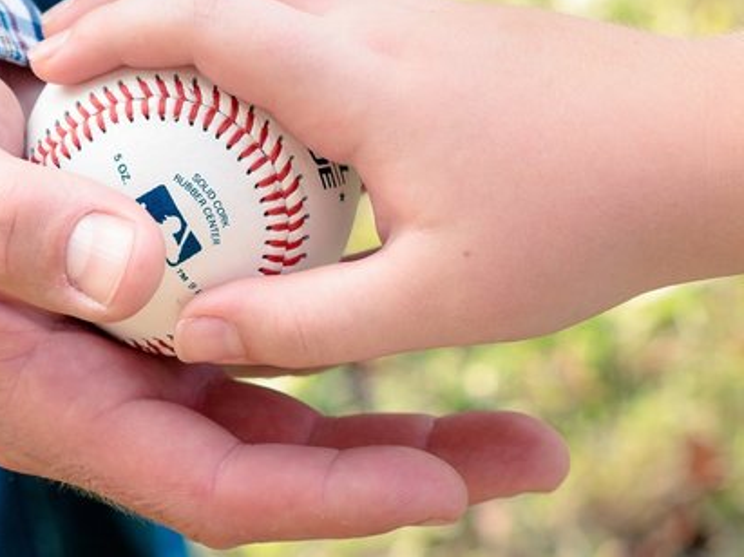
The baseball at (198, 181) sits 47.4 cm from the camera.
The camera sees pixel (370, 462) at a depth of 47.2 cm.
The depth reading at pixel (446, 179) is 45.2 cm.
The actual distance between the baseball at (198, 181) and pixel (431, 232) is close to 5.2 cm.
